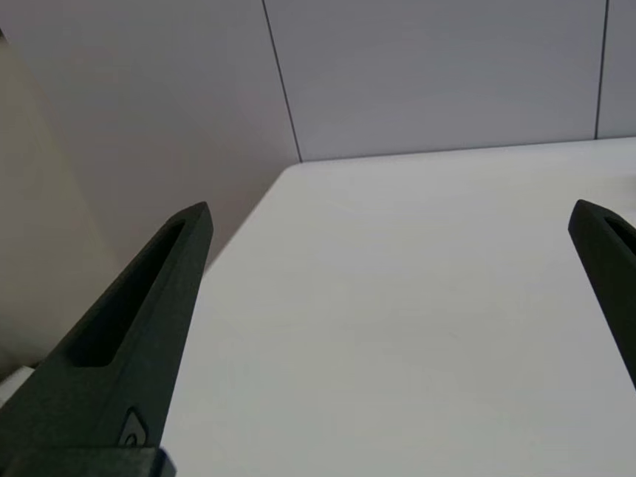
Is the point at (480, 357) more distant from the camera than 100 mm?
Yep.
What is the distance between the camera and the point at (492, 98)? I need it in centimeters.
The point at (492, 98) sits about 58.7 cm away.
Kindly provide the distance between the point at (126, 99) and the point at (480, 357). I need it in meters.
Around 0.641 m, point to point.
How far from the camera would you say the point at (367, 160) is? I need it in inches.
Maybe 26.2 in.
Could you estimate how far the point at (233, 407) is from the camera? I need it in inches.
Somewhere near 13.1 in.
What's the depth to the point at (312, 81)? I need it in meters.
About 0.641 m from the camera.
